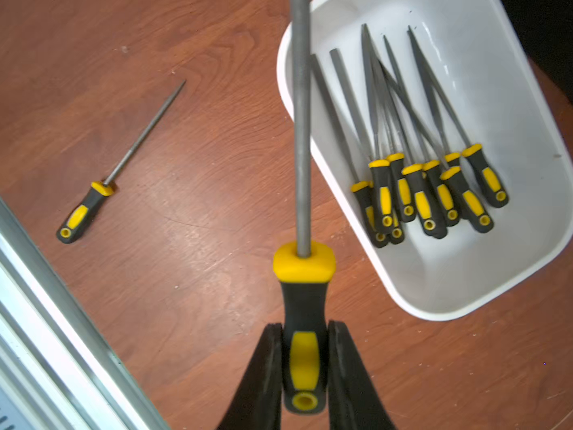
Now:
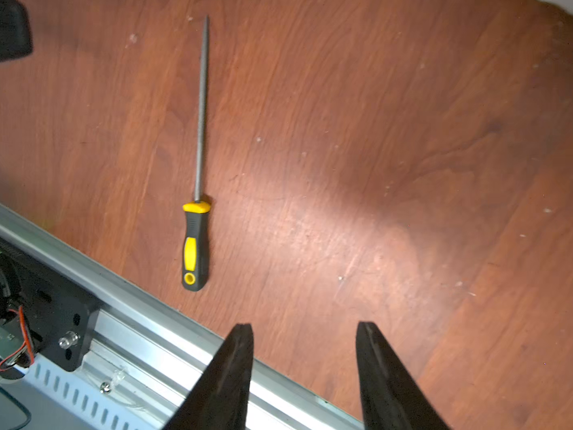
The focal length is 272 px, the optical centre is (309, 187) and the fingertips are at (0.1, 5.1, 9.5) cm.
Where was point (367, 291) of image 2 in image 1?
[188, 303]
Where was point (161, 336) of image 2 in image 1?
[5, 255]
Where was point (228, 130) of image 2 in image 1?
[157, 154]
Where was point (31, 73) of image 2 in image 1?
out of view
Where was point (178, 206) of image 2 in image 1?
[88, 177]
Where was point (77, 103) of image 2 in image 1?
[47, 51]
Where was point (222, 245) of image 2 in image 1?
[105, 222]
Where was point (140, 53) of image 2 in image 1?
[124, 62]
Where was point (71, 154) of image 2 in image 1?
[13, 80]
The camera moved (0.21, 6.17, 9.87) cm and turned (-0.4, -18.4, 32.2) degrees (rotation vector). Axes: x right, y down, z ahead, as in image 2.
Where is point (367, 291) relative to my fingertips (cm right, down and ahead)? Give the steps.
In image 1: (188, 303)
Lens distortion: small, but non-square pixels can throw off triangulation
Depth ≈ 18.2 cm
Right of the camera ≈ 3.9 cm
Down from the camera ≈ 6.5 cm
From the fingertips = (right, down, depth) − fingertips = (3.9, 6.5, 18.2) − (0.1, 5.1, 9.5) = (3.8, 1.4, 8.7) cm
Between the fingers? no
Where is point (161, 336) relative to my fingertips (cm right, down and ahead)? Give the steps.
In image 1: (5, 255)
Lens distortion: small
With the camera's turn undone = (5, 255) rotated by (0.4, 18.4, -32.2) degrees = (210, 338)
Disparity in x = 210 − 161 = 49 px
Pixels from centre = 210 − 309 = -99 px
Depth = (focal length × move right − pixels from centre × move ahead) ÷ disparity = (272 × 0.21 − (-99) × 9.87) ÷ 49 = (57.12 − (-977.13)) ÷ 49 = 1034.25 ÷ 49 = 21.1 cm
Right of the camera ≈ -11.5 cm
Down from the camera ≈ 10.8 cm
From the fingertips = (right, down, depth) − fingertips = (-11.5, 10.8, 21.1) − (0.1, 5.1, 9.5) = (-11.6, 5.7, 11.6) cm
Between the fingers? no
